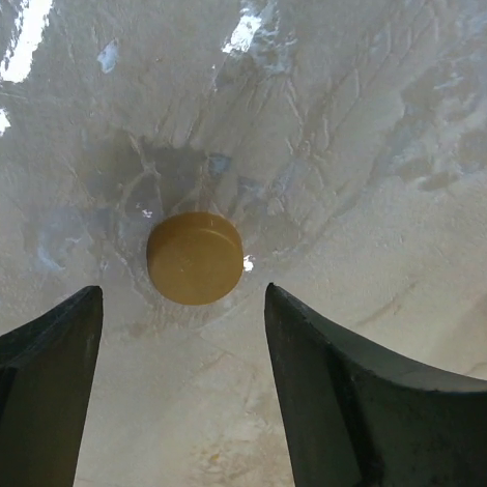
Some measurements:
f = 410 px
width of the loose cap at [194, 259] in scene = 3.9 centimetres.
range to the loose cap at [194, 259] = 16.5 centimetres.
